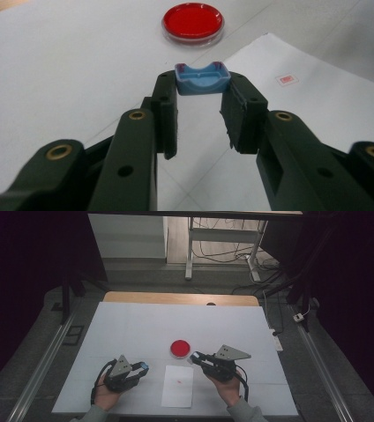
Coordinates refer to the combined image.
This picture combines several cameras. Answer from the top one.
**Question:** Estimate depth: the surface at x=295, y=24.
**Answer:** Around 9.9 in.

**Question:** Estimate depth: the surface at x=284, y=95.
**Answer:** Around 7.3 in.

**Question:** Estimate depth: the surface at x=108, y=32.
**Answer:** Around 9.9 in.

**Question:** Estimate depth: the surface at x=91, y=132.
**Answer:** Around 6.6 in.

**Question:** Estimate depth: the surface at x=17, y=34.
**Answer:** Around 10.0 in.

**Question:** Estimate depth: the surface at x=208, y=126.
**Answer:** Around 6.6 in.

